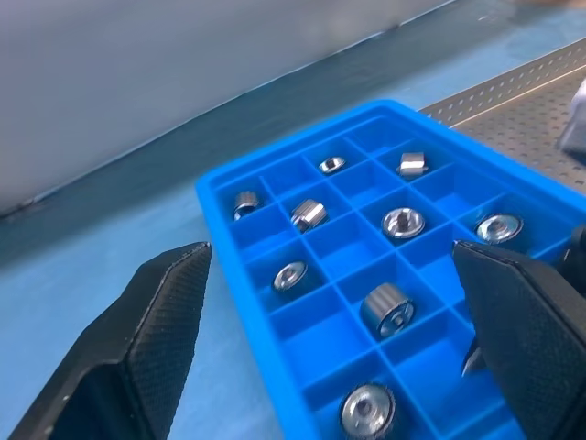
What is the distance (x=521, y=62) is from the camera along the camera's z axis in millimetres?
510

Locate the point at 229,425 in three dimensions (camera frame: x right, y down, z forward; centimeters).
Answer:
(-4.1, 13.1, 23.1)

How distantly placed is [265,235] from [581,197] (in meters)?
0.251

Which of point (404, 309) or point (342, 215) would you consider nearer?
point (404, 309)

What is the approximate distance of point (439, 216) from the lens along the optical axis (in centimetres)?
29.0

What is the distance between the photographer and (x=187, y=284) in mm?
84

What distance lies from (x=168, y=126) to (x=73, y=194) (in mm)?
181

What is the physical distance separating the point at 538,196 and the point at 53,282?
0.477 meters

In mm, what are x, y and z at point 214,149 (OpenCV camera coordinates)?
(-114, -108, 528)

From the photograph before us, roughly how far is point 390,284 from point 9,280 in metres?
0.440

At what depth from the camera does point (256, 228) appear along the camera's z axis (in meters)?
0.345

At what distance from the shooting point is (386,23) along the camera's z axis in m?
0.709

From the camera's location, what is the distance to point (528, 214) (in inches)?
10.65

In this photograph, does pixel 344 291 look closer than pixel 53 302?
Yes

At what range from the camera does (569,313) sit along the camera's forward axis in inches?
2.50

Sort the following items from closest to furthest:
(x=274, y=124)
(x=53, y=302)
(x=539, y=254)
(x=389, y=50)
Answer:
(x=539, y=254) → (x=53, y=302) → (x=274, y=124) → (x=389, y=50)

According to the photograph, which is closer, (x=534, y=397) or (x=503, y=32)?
(x=534, y=397)

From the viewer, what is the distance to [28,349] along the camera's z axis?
333mm

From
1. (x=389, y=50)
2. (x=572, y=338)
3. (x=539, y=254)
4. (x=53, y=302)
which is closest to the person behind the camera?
(x=572, y=338)

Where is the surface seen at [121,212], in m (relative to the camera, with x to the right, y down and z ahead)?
(-0.224, -0.015, 0.469)

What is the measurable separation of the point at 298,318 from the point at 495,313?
19.1cm

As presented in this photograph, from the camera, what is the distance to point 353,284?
26.7 centimetres

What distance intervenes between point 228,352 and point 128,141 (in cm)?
44.1
